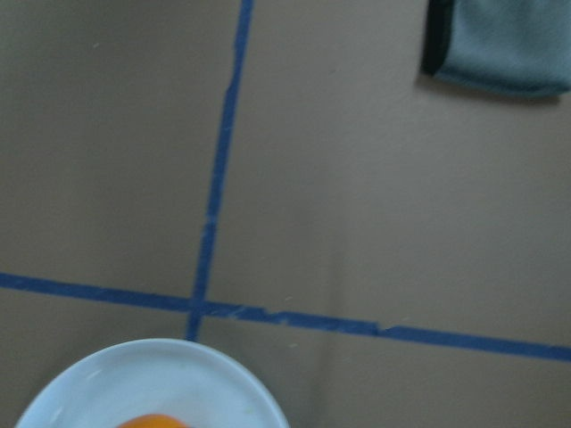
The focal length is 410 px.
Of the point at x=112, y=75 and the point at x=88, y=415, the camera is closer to the point at x=88, y=415.
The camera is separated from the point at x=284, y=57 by 32.0 cm.
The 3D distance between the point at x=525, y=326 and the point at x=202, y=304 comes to 22.7 cm.
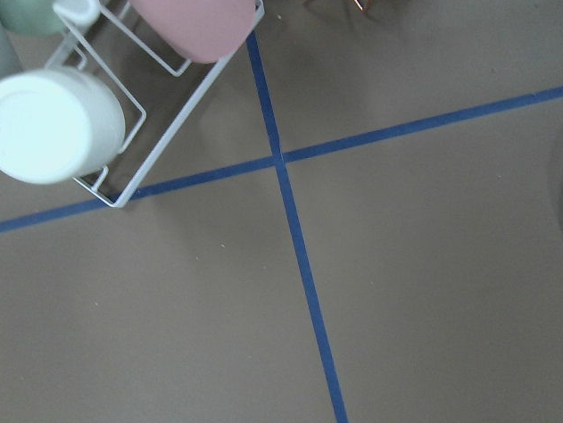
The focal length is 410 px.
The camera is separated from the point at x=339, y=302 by 36.5 cm.
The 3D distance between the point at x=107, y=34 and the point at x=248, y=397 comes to 35.7 cm.
